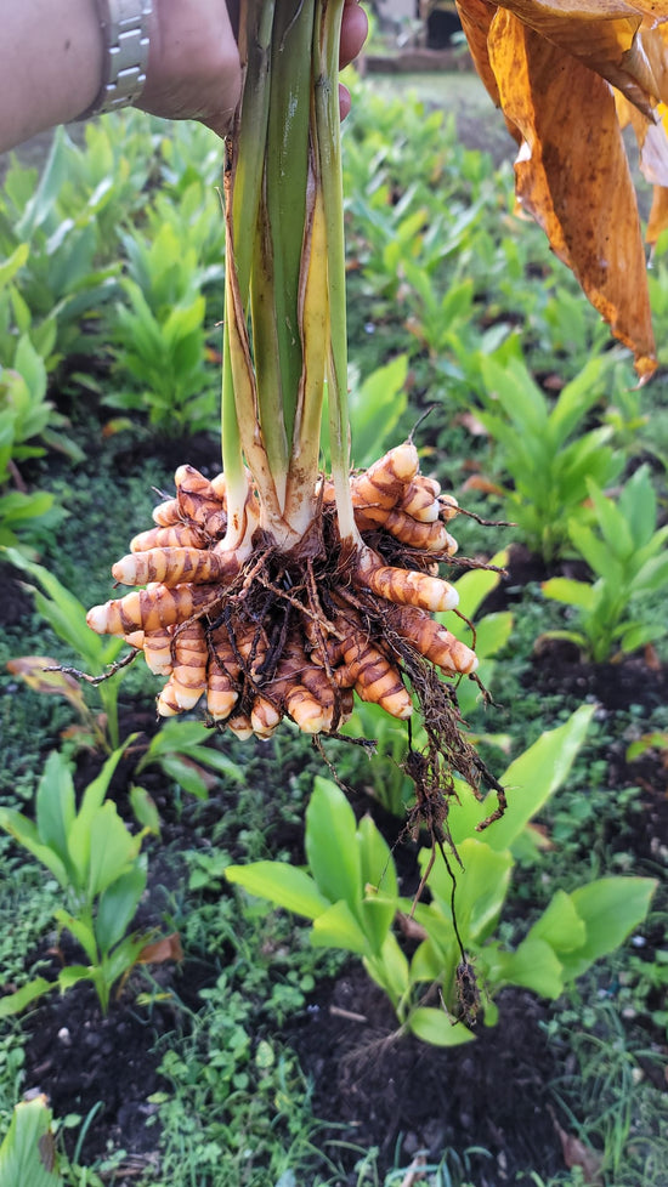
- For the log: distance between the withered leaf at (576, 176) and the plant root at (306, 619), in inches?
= 11
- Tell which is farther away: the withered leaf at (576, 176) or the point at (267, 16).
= withered leaf at (576, 176)
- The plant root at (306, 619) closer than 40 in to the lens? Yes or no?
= yes
